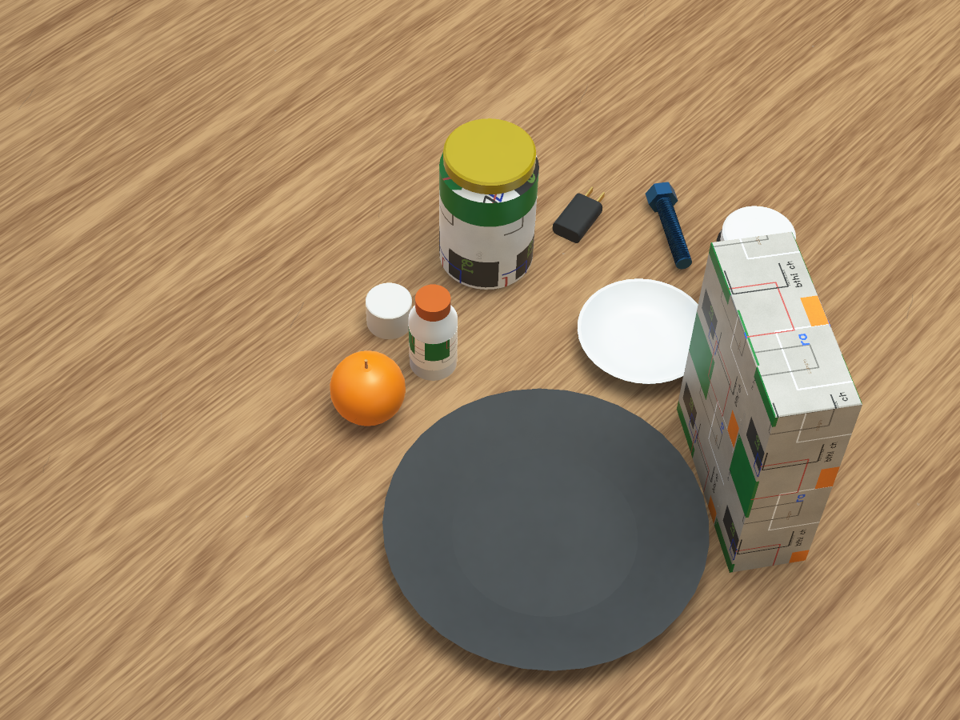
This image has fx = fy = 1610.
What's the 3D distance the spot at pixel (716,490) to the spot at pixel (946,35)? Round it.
~2 feet.

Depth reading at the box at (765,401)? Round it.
~4 feet.

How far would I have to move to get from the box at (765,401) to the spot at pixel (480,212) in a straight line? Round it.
~1 foot.

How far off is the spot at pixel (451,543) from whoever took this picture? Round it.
~4 feet.

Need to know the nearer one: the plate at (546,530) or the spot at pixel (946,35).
The plate at (546,530).

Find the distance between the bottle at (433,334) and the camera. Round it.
~4 feet.

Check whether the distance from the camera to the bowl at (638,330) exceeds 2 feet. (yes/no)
Yes.

